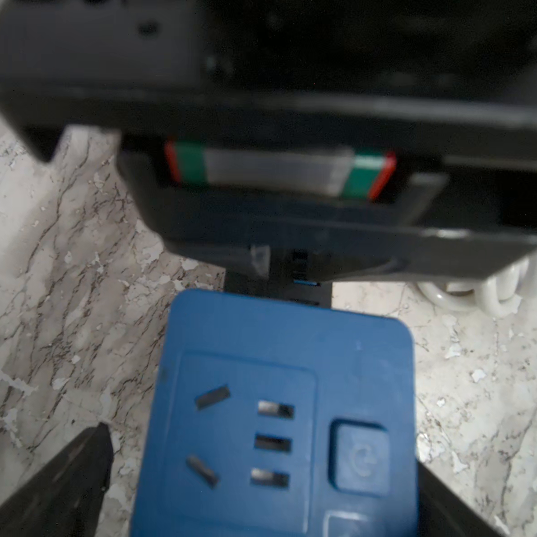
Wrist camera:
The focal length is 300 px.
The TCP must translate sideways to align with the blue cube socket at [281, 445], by 1.0 cm right.
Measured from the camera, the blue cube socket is 6.5 cm away.
